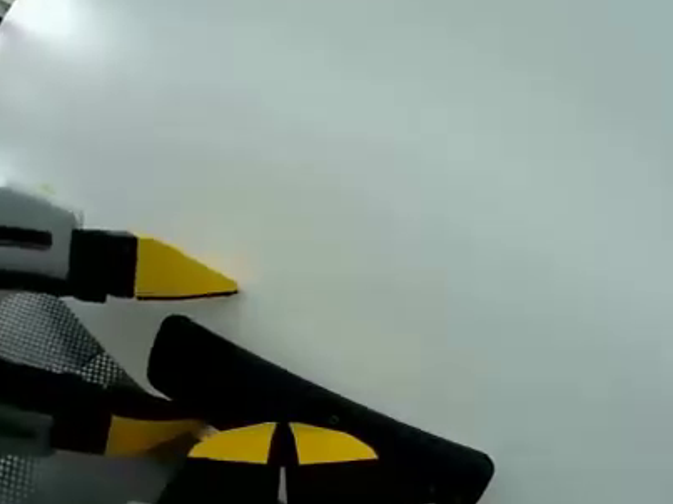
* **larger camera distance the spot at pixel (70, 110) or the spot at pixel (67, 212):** The spot at pixel (70, 110).
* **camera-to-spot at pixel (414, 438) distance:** 4.2 inches.
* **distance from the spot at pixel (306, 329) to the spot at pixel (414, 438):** 2.4 inches.
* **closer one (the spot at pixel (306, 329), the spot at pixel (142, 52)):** The spot at pixel (306, 329).
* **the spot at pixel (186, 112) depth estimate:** 6.7 inches.
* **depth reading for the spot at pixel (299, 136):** 6.0 inches.
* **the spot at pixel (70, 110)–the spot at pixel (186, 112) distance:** 5.0 inches.
